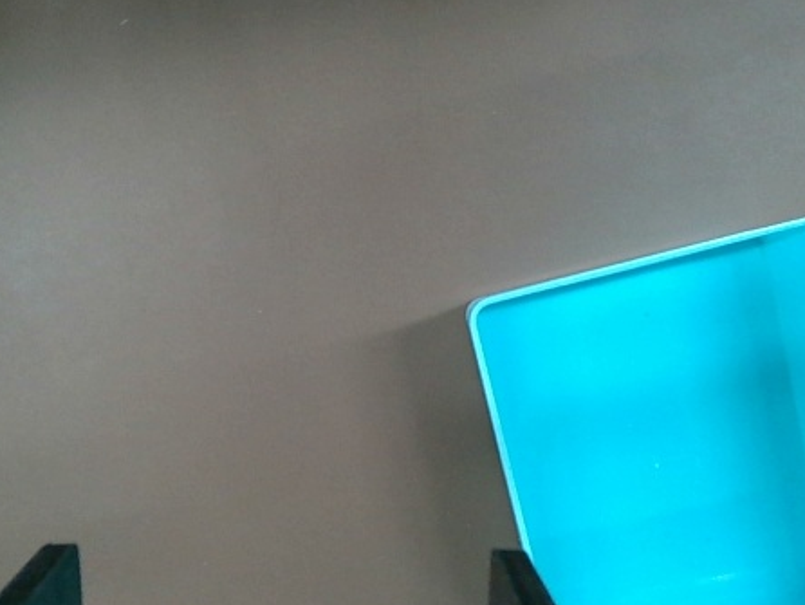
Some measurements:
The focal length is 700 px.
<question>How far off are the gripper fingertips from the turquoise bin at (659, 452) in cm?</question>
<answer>44.1 cm</answer>
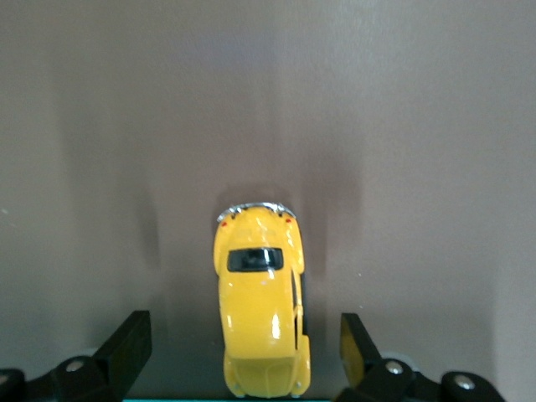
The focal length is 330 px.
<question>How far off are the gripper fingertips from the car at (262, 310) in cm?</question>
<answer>2.4 cm</answer>
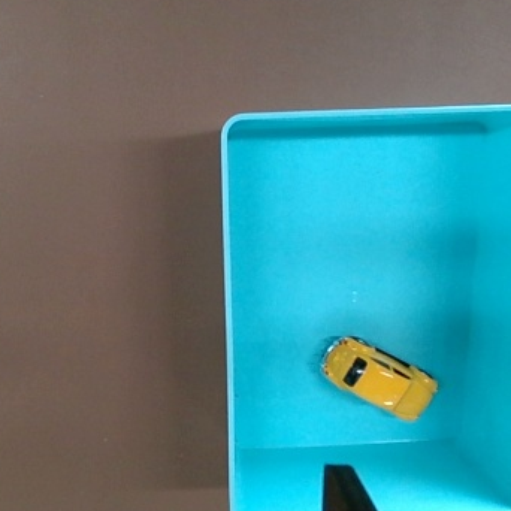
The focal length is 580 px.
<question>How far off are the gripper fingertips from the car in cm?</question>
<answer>37.4 cm</answer>
